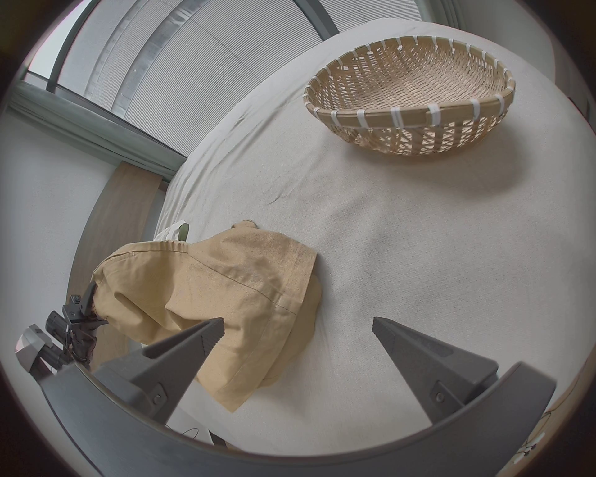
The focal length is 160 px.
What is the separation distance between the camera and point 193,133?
94.4cm

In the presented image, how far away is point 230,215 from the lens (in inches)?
13.01

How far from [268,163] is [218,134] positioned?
0.641m

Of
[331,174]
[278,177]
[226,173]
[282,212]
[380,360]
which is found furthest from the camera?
[226,173]

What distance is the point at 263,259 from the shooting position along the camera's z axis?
156 mm

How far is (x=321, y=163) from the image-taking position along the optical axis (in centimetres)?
22.3

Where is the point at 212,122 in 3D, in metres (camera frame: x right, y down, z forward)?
(-0.614, -0.849, 0.925)

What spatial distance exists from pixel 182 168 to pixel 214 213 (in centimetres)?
99.5

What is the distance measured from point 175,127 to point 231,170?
107.2cm

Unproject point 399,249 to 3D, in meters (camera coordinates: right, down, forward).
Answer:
(0.096, 0.009, 0.136)

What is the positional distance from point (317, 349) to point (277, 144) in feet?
1.188

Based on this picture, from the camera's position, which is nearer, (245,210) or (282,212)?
(282,212)

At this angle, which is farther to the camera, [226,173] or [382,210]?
[226,173]

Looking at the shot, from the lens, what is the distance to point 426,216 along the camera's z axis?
12.6 cm

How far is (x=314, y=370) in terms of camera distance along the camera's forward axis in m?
0.148

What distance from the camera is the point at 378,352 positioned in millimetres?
120

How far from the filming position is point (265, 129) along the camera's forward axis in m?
0.366

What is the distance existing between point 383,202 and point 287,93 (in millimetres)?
495

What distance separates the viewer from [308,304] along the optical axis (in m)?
0.152

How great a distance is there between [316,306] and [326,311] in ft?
0.039

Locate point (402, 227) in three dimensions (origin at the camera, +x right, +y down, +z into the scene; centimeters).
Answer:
(10.1, -1.2, 13.8)

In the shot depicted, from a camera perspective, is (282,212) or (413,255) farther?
(282,212)

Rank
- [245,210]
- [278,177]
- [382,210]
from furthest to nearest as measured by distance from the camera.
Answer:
1. [245,210]
2. [278,177]
3. [382,210]
